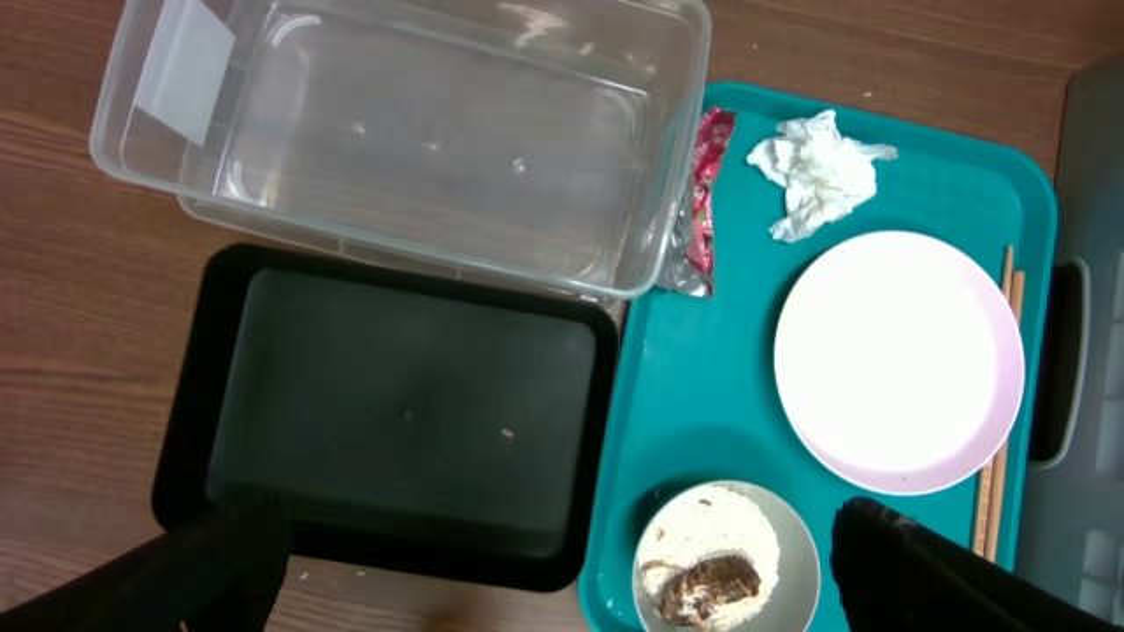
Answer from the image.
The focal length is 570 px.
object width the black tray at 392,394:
19.7cm
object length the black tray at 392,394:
27.6cm
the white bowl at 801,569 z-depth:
37.6cm
